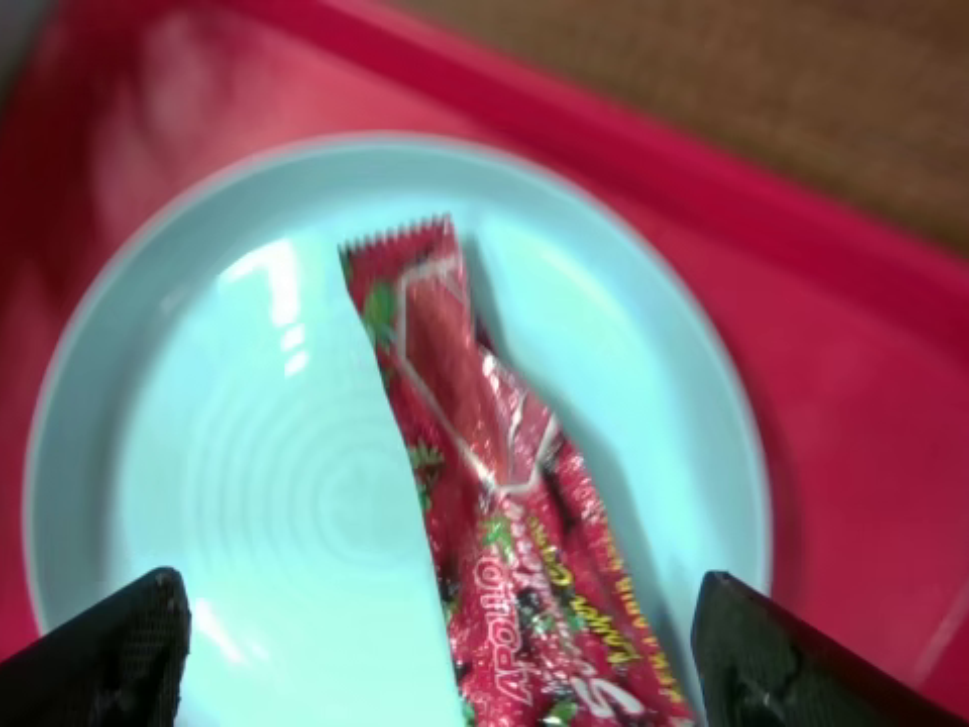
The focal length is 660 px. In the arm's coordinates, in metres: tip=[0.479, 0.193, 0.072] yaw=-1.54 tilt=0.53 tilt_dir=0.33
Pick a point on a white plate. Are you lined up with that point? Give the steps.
White plate: pixel (219, 467)
Going straight down, the gripper lands at: (486, 528)
Offset right in the image: about -0.076 m
Offset up in the image: about 0.012 m
Image right, in the arm's axes = (cos(yaw), sin(yaw)) = (cos(-1.54), sin(-1.54)) = (0.031, -1.000)
Image up, in the arm's axes = (-sin(yaw), cos(yaw)) = (1.000, 0.031)
Move = offset right * image right + offset up * image up = -0.076 * (0.031, -1.000) + 0.012 * (1.000, 0.031) = (0.010, 0.076) m
Goal = tip + move = (0.479, 0.193) + (0.010, 0.076) = (0.489, 0.269) m
Distance to move = sqrt(0.010^2 + 0.076^2) = 0.077 m
Lined up (within 0.02 m)? 0.077 >= 0.02, so no
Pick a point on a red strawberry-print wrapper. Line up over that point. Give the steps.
Red strawberry-print wrapper: pixel (556, 653)
Going straight down, the gripper lands at: (486, 528)
Offset right in the image: about 0.017 m
Offset up in the image: about -0.028 m
Image right, in the arm's axes = (cos(yaw), sin(yaw)) = (cos(-1.54), sin(-1.54)) = (0.031, -1.000)
Image up, in the arm's axes = (-sin(yaw), cos(yaw)) = (1.000, 0.031)
Move = offset right * image right + offset up * image up = 0.017 * (0.031, -1.000) + (-0.028) * (1.000, 0.031) = (-0.027, -0.018) m
Goal = tip + move = (0.479, 0.193) + (-0.027, -0.018) = (0.452, 0.175) m
Distance to move = sqrt((-0.027)^2 + (-0.018)^2) = 0.032 m
Lined up before moving (within 0.02 m)? 0.032 >= 0.02, so no
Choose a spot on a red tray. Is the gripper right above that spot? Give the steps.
Red tray: pixel (919, 374)
Going straight down, the gripper lands at: (486, 528)
Offset right in the image: about 0.100 m
Offset up in the image: about 0.037 m
Image right, in the arm's axes = (cos(yaw), sin(yaw)) = (cos(-1.54), sin(-1.54)) = (0.031, -1.000)
Image up, in the arm's axes = (-sin(yaw), cos(yaw)) = (1.000, 0.031)
Move = offset right * image right + offset up * image up = 0.100 * (0.031, -1.000) + 0.037 * (1.000, 0.031) = (0.040, -0.099) m
Goal = tip + move = (0.479, 0.193) + (0.040, -0.099) = (0.519, 0.094) m
Distance to move = sqrt(0.040^2 + (-0.099)^2) = 0.107 m
Lined up (within 0.02 m)? 0.107 >= 0.02, so no
